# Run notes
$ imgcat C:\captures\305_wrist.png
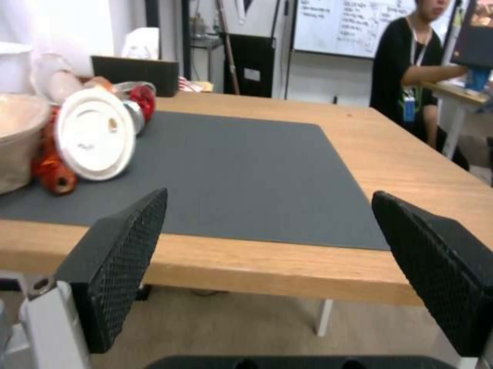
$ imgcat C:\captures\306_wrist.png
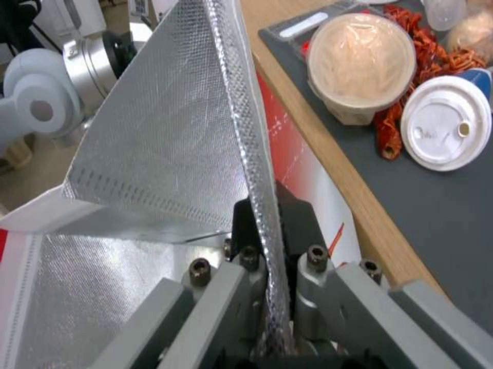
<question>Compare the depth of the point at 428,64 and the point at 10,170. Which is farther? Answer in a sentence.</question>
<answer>Between the point at 428,64 and the point at 10,170, the greater distance from the camera belongs to the point at 10,170.</answer>
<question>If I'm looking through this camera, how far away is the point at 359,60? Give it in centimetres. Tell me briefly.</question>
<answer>The depth of the point at 359,60 is 41 centimetres.</answer>
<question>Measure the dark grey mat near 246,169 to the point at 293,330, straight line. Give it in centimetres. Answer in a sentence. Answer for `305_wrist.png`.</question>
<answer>The point at 293,330 lies at a distance from the dark grey mat near 246,169 of about 86 centimetres.</answer>
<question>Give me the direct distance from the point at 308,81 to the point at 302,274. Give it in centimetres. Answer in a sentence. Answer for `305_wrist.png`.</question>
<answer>A straight line from the point at 308,81 to the point at 302,274 would be 278 centimetres long.</answer>
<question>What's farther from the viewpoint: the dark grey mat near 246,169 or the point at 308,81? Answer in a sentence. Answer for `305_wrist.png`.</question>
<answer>Ranking the dark grey mat near 246,169 and the point at 308,81 by depth, the farther comes out as the point at 308,81.</answer>
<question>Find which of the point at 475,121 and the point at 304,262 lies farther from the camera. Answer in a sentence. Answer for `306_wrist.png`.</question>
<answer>When the point at 475,121 and the point at 304,262 are compared by camera distance, the farther is the point at 475,121.</answer>
